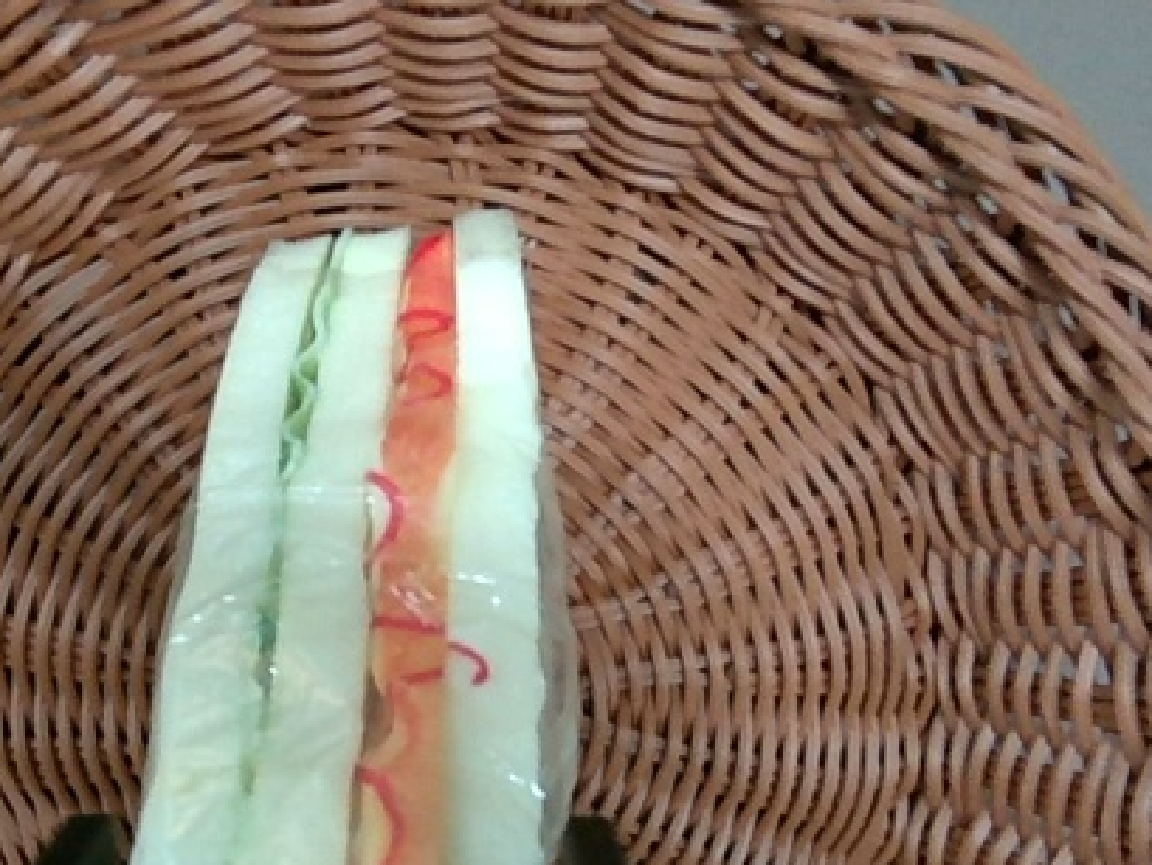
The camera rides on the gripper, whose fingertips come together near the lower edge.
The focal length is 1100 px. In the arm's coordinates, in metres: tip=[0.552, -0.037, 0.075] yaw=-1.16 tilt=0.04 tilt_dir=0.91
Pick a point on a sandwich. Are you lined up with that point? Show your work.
Sandwich: pixel (364, 666)
Where the gripper would land: (346, 860)
Gap right in the picture ≈ 0.005 m
Gap up in the picture ≈ 0.036 m
Picture right, in the arm's axes = (cos(yaw), sin(yaw)) = (cos(-1.16), sin(-1.16)) = (0.399, -0.917)
Picture up, in the arm's axes = (-sin(yaw), cos(yaw)) = (0.917, 0.399)
Move = gap right · picture right + gap up · picture up = 0.005 · (0.399, -0.917) + 0.036 · (0.917, 0.399) = (0.035, 0.010) m
New position = tip + move = (0.552, -0.037) + (0.035, 0.010) = (0.587, -0.027) m
Length of the move = √(0.035² + 0.010²) = 0.036 m
Lined up (within 0.02 m)? 0.036 ≥ 0.02, so no
